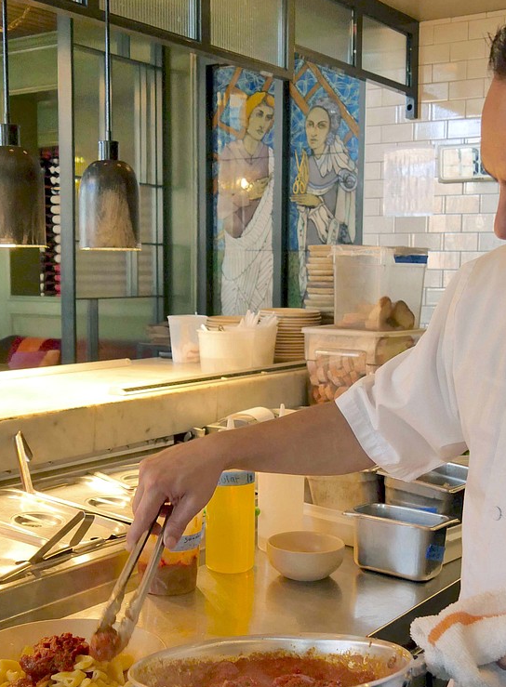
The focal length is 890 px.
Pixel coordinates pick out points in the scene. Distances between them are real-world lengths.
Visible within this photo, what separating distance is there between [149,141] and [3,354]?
6.57ft

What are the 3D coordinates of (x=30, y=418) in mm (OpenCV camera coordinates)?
(-595, 202, 2395)

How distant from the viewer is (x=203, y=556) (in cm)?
213

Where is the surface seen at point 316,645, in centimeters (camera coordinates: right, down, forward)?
(9, 44, 128)

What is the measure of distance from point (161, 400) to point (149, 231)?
13.4 feet

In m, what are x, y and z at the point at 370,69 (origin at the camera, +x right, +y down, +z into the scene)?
(0.60, -1.40, 4.58)

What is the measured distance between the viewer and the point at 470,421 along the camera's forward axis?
1528 mm

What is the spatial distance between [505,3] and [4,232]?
3457 mm

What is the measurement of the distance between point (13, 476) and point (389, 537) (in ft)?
3.56

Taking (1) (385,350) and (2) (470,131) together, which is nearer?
(1) (385,350)

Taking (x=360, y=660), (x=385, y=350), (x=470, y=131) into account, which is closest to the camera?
(x=360, y=660)

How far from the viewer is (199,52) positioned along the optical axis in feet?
10.7

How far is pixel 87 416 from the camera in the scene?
8.41 feet

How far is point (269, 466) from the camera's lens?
1586 millimetres

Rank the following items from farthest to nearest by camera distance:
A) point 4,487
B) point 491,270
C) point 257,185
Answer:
1. point 257,185
2. point 4,487
3. point 491,270

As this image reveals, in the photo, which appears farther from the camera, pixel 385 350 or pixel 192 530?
pixel 385 350

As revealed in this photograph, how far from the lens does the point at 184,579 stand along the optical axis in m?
1.85

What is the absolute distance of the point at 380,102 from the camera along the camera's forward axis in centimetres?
511

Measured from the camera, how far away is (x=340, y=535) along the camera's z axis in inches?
87.0

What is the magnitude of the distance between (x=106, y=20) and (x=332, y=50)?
205 cm

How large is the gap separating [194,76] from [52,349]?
7.36ft

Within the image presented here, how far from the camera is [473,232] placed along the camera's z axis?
4.75 meters

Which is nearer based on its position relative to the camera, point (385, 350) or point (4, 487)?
point (4, 487)
